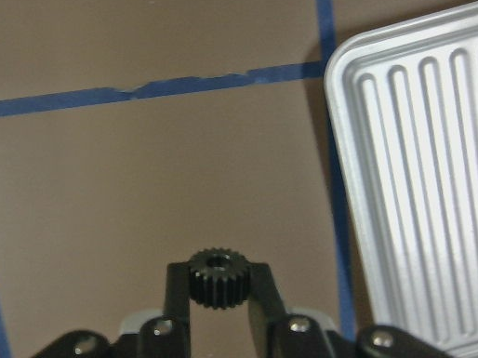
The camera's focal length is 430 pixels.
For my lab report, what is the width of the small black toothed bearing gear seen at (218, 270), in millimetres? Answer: ~20 mm
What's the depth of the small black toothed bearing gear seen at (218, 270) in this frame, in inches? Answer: ~5.7 in
